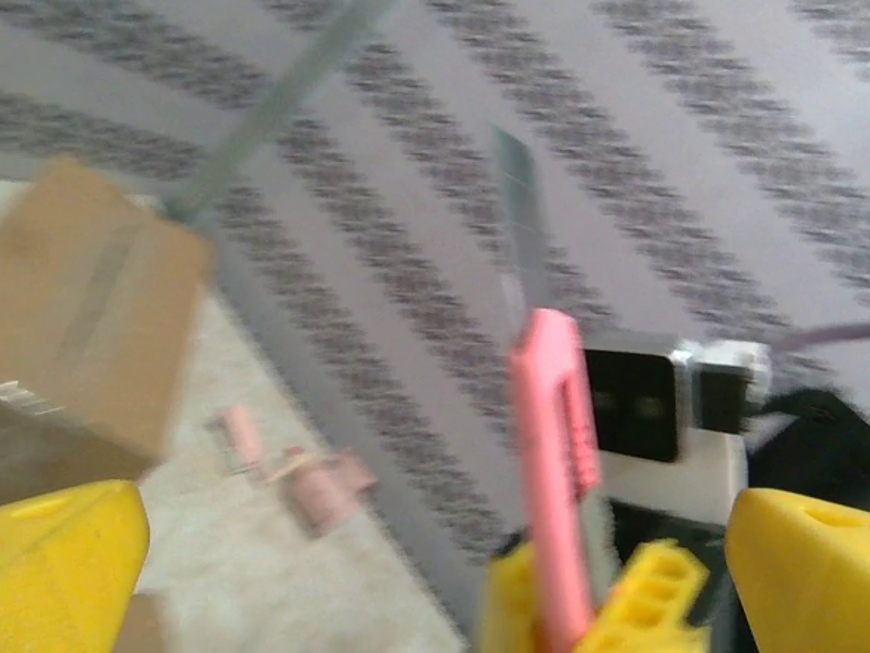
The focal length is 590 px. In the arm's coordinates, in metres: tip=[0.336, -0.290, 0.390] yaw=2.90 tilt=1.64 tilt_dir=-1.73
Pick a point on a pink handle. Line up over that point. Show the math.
Pink handle: at (548, 370)
Where the gripper would land: below the picture
Error right in the picture ≈ 0.013 m
Error up in the picture ≈ 0.041 m
Picture right, in the arm's axes = (cos(yaw), sin(yaw)) = (cos(2.90), sin(2.90)) = (-0.971, 0.239)
Picture up, in the arm's axes = (-sin(yaw), cos(yaw)) = (-0.239, -0.971)
Move = error right * picture right + error up * picture up = 0.013 * (-0.971, 0.239) + 0.041 * (-0.239, -0.971) = (-0.022, -0.037) m
Target = tip + move = (0.336, -0.290) + (-0.022, -0.037) = (0.314, -0.327) m
Length of the move = sqrt((-0.022)^2 + (-0.037)^2) = 0.043 m
Lined up before the move (within 0.02 m)? 0.043 >= 0.02, so no
